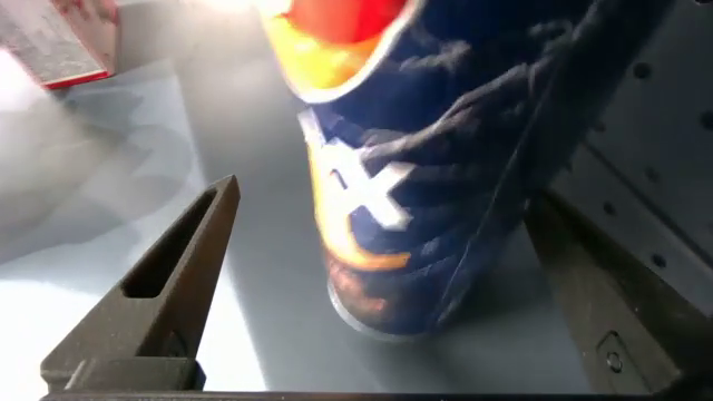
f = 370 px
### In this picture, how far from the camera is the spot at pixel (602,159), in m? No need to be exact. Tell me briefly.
In this image, the depth of the spot at pixel (602,159) is roughly 0.15 m.

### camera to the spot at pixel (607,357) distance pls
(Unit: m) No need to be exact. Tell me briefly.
In this image, the depth of the spot at pixel (607,357) is roughly 0.08 m.

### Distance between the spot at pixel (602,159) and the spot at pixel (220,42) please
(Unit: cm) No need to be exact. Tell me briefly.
Going straight from the spot at pixel (602,159) to the spot at pixel (220,42) covers 28 cm.

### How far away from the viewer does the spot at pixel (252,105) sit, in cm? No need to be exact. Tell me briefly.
The depth of the spot at pixel (252,105) is 26 cm.

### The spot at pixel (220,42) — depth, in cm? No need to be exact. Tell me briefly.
The spot at pixel (220,42) appears at a camera distance of 30 cm.

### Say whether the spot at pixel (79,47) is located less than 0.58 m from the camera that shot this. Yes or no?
Yes

